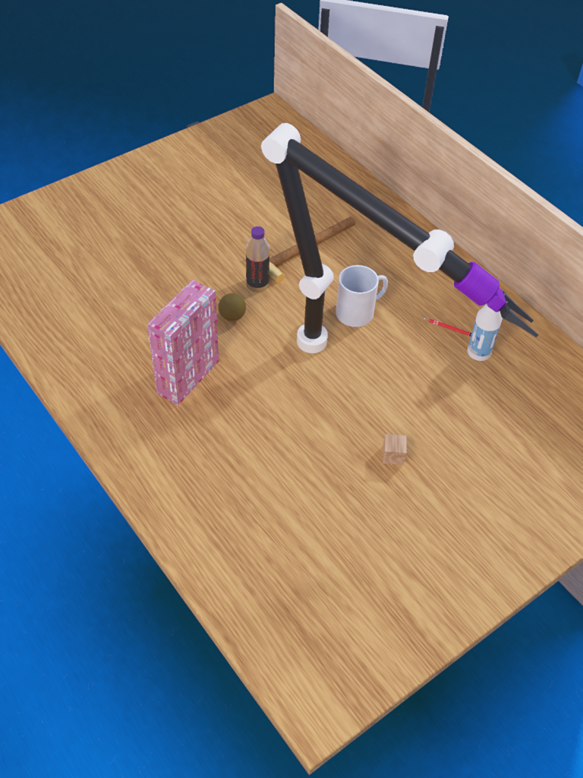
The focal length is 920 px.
[request] The ball seen at (231,307) is less than 400 centimetres from camera, true?
[reply] yep
[request] I'm checking: the spot at pixel (382,36) further than 130 centimetres from the camera?
[reply] yep
[request] Check whether the distance from the camera to the bottle seen at (484,333) exceeds 90 centimetres.
[reply] yep
[request] is the hammer seen at (294,251) further away than 90 centimetres from cam
[reply] yep
[request] Camera distance of the spot at pixel (349,314)?
[reply] 210 centimetres
[request] Let me know the depth of the spot at pixel (190,369).
[reply] 195 centimetres
[request] Roughly how far is the pencil seen at (449,327) from the ball seen at (231,307) in the actual scene?
[reply] 50 centimetres
[request] What's the range from the camera to the spot at pixel (5,131)?
[reply] 388 centimetres
